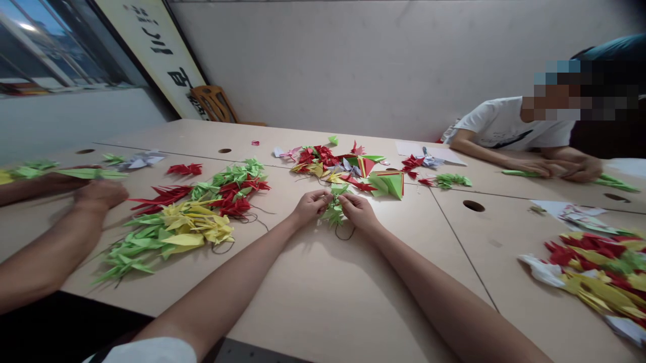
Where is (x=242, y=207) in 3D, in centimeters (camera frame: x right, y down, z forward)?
(-19.2, 8.5, 40.3)

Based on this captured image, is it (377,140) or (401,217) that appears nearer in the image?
(401,217)

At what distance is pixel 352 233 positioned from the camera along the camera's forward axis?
1.214 ft

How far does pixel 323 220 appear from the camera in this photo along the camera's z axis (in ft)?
1.32

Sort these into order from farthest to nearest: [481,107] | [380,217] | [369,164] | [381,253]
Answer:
[481,107]
[369,164]
[380,217]
[381,253]

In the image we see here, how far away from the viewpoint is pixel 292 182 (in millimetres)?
535

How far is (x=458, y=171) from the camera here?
0.66 metres

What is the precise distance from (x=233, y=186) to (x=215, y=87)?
2204 millimetres

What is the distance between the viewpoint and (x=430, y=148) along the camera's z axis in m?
0.86

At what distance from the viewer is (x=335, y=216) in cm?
37.8

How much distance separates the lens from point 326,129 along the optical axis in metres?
2.01

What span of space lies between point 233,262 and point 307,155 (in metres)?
0.49

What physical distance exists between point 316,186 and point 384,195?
21.9 cm

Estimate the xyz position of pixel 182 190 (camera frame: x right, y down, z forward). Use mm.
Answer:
(-397, 34, 467)

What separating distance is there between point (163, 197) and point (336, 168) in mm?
519

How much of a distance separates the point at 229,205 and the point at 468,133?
119.1 centimetres

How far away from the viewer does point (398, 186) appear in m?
0.48

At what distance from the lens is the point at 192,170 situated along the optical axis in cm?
54.9

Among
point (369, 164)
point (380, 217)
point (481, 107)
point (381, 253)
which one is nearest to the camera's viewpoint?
point (381, 253)

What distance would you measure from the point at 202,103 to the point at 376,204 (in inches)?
93.07

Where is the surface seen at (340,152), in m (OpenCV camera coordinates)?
(0.114, -0.200, 0.796)

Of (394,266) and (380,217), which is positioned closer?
(394,266)
